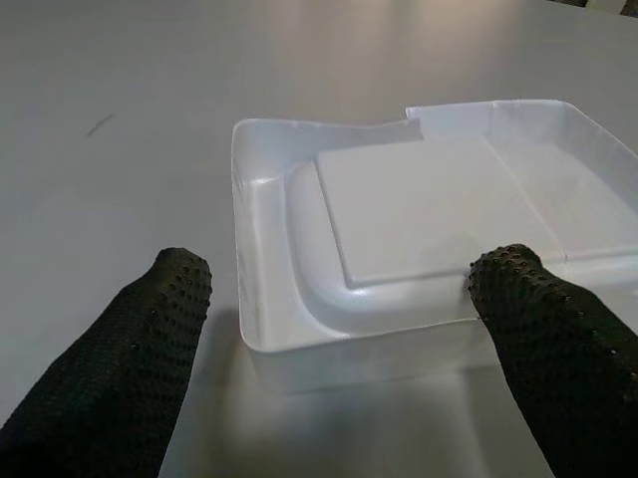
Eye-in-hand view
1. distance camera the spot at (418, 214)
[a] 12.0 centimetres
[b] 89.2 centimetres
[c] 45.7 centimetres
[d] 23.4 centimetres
a
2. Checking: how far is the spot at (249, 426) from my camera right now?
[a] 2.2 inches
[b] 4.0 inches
b
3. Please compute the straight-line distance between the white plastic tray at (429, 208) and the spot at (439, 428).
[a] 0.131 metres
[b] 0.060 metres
b
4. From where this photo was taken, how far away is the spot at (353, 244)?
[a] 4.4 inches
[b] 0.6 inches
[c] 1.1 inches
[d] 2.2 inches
a
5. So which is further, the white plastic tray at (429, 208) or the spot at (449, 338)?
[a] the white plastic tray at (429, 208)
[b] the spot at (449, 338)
a
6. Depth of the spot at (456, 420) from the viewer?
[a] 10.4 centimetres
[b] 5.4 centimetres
a
